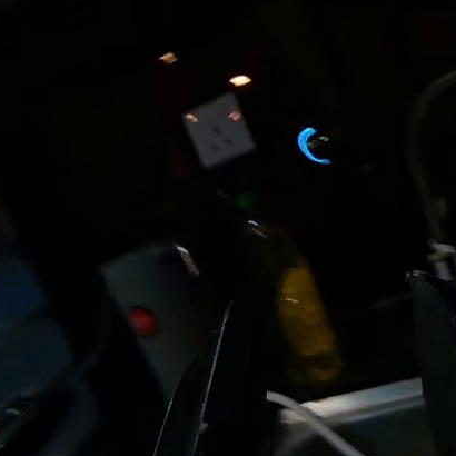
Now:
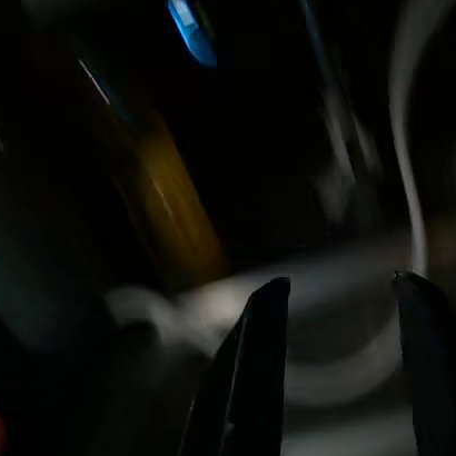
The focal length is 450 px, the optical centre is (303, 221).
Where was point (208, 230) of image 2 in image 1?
[336, 338]
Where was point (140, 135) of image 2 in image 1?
[287, 261]
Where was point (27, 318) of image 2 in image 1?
hidden
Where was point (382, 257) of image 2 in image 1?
out of view
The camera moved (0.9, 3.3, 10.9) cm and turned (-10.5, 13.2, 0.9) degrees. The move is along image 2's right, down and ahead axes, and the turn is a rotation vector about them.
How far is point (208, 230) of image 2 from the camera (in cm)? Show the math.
Same point in image 1: (336, 338)
Lens distortion: small
With the camera's turn undone = (336, 338) rotated by (10.5, -13.2, -0.9) degrees = (233, 254)
Parallax in x = 233 − 208 = 25 px
Pixels from centre = 233 − 303 = -70 px
Depth = (focal length × move right − pixels from centre × move ahead) / parallax = (450 × 0.9 − (-70) × 10.9) / 25 = (405 − (-763)) / 25 = 1168 / 25 = 46.7 cm
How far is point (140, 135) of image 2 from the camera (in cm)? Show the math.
Same point in image 1: (287, 261)
Lens distortion: small
With the camera's turn undone = (287, 261) rotated by (10.5, -13.2, -0.9) degrees = (180, 179)
Parallax in y = 179 − 135 = 44 px
Pixels from centre = 179 − 221 = -42 px
Depth = (focal length × move down − pixels from centre × move ahead) / parallax = (450 × 3.3 − (-42) × 10.9) / 44 = (1485 − (-457.8)) / 44 = 1942.8 / 44 = 44.2 cm
